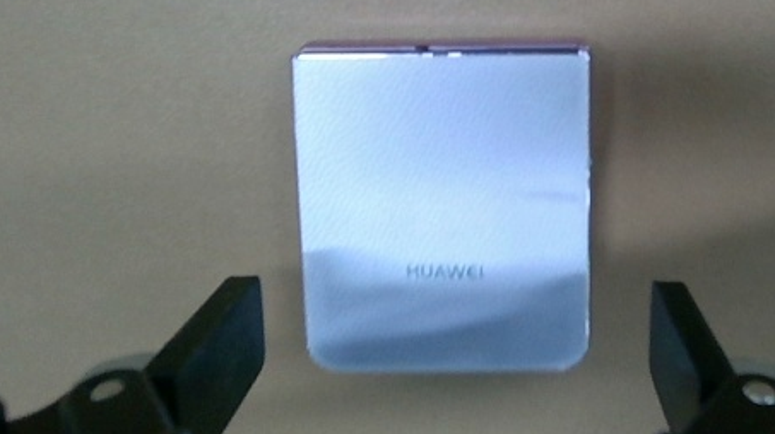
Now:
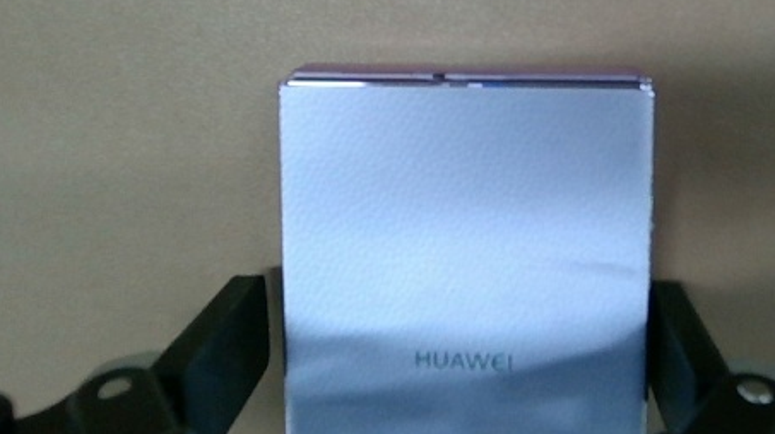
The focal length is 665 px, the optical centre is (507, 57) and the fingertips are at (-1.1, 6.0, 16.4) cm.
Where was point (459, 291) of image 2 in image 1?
[439, 217]
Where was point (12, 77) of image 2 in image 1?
[63, 58]
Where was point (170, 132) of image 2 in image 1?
[199, 99]
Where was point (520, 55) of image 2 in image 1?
[485, 30]
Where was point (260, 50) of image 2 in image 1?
[272, 30]
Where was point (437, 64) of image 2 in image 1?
[417, 38]
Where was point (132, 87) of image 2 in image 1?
[166, 64]
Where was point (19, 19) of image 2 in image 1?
[70, 8]
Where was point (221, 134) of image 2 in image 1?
[242, 100]
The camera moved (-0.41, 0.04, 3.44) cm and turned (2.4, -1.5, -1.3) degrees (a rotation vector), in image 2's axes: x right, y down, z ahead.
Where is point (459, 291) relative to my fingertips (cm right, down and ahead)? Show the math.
Match in image 1: (439, 217)
Lens distortion: small
Corrected for the turn = (439, 217) rotated by (-2.4, 1.5, 1.3) degrees = (452, 245)
Disparity in y = 245 - 291 = -46 px
Pixels from centre = 245 - 57 = 188 px
Depth = (focal length × move down - pixels from centre × move ahead) / disparity = (665 × 0.04 - 188 × 3.44) / (-46) = (26.6 - 646.72) / (-46) = -620.12 / (-46) = 13.5 cm
Right of the camera = (x - centre x) × depth / focal length = (459 - 507) × 13.5 / 665 = -1.0 cm
Down from the camera = (y - centre y) × depth / focal length = (291 - 57) × 13.5 / 665 = 4.8 cm
Offset = (right, down, depth) - fingertips = (-1.0, 4.8, 13.5) - (-1.1, 6.0, 16.4) = (0.1, -1.2, -2.9) cm
If I closed now, would that point be between the fingertips? maybe
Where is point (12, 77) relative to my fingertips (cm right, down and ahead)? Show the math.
Match in image 1: (63, 58)
Lens distortion: small
Corrected for the turn = (63, 58) rotated by (-2.4, 1.5, 1.3) degrees = (87, 76)
Disparity in x = 87 - 12 = 75 px
Pixels from centre = 87 - 507 = -420 px
Depth = (focal length × move right - pixels from centre × move ahead) / disparity = (665 × (-0.41) - (-420) × 3.44) / 75 = (-272.65 - (-1444.8)) / 75 = 1172.15 / 75 = 15.6 cm
Right of the camera ≈ -11.8 cm
Down from the camera ≈ 0.5 cm
Offset = (right, down, depth) - fingertips = (-11.8, 0.5, 15.6) - (-1.1, 6.0, 16.4) = (-10.7, -5.5, -0.8) cm
If I closed now, would that point be between the fingertips? no
